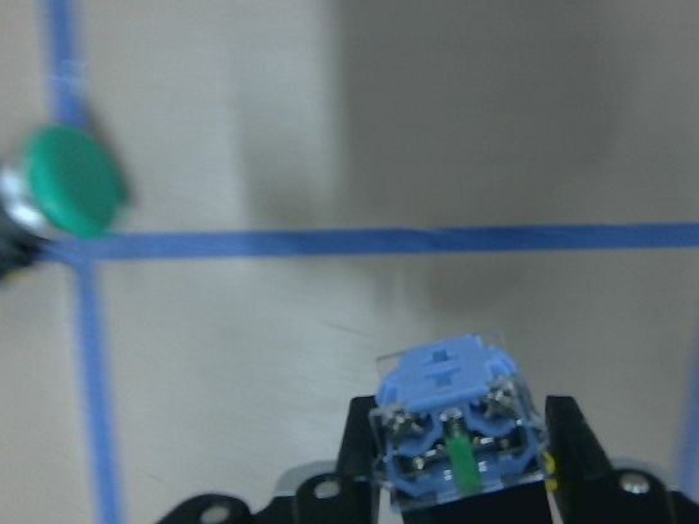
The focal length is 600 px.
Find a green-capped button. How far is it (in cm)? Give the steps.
Pixel: (75, 183)
Edges: (41, 210), (102, 149)
Size in pixels = √((102 − 41)² + (210 − 149)²) = 86 px
True size ≈ 2.8 cm
Distance from the camera = focal length × true size ÷ size in pixels = 600 × 2.8 ÷ 86 = 19.5 cm
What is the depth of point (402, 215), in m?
0.21
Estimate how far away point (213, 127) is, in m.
0.20
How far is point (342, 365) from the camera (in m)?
0.22
